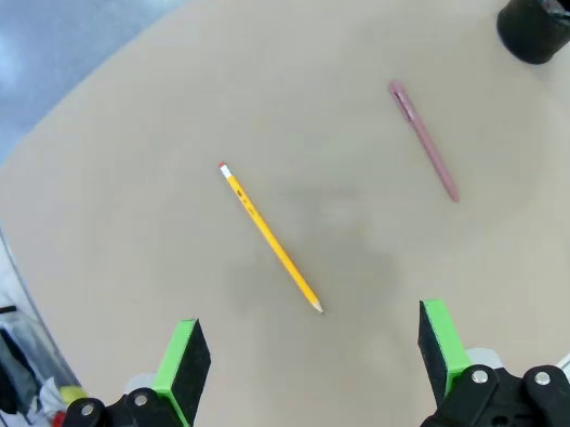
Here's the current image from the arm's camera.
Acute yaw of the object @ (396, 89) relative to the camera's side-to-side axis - 63°
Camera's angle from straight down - 7°
